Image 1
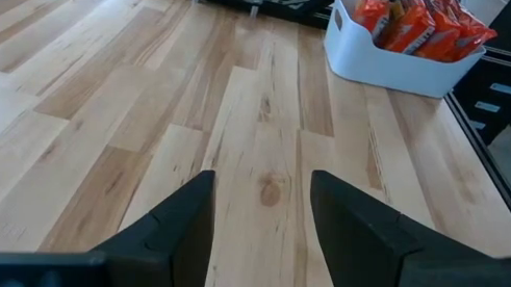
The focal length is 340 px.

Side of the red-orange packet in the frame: right.
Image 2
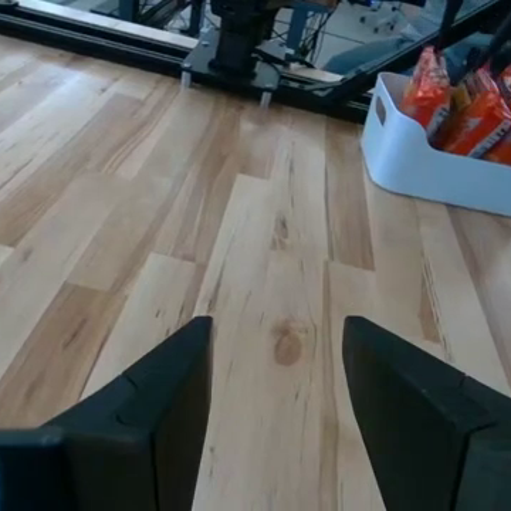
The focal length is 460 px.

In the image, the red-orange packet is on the right.
